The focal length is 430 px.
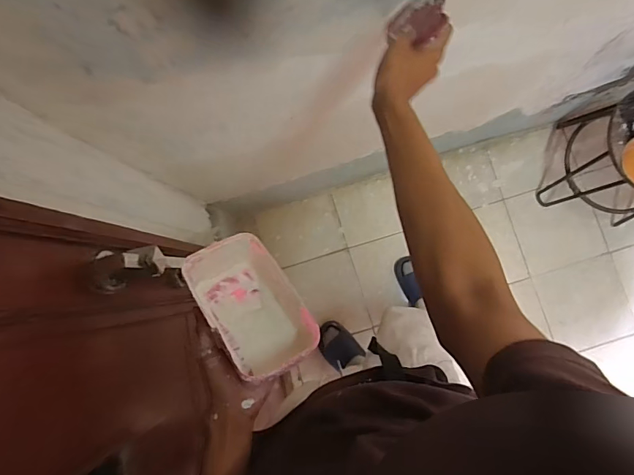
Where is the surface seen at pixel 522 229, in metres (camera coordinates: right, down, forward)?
(0.741, -0.030, 1.504)

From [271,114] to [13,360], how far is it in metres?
0.654

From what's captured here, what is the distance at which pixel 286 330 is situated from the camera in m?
0.588

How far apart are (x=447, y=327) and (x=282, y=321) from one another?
0.858 feet

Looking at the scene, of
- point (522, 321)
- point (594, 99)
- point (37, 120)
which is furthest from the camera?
point (594, 99)

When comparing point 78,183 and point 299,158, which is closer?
point 78,183

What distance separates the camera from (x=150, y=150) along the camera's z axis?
87.7cm

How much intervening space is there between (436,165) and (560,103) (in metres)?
1.140

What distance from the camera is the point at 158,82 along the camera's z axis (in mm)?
649

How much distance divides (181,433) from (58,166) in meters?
0.419

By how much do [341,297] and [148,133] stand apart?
0.960m

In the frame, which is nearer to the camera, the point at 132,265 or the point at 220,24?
the point at 132,265

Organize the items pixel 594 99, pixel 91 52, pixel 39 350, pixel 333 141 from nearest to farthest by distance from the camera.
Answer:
1. pixel 39 350
2. pixel 91 52
3. pixel 333 141
4. pixel 594 99

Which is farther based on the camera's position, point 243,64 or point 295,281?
point 295,281

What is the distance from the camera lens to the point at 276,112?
0.890 meters

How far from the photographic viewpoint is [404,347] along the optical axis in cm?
67.7

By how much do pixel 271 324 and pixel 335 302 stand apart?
1008 mm

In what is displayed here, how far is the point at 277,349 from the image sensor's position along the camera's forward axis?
0.579 metres

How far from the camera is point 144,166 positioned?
3.028ft

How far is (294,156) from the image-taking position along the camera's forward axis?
1.157m

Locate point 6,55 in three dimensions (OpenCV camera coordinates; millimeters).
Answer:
(-354, -208, 516)

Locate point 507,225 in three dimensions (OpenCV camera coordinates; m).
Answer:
(0.702, -0.044, 1.536)

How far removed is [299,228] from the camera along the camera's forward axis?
5.260 ft
